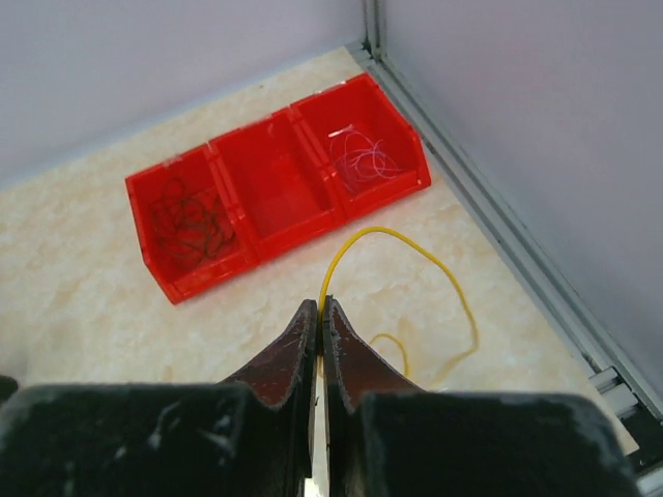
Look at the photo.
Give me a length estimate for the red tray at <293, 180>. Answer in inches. 14.2 inches.
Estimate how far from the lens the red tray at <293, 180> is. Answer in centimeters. 59.1 centimeters.
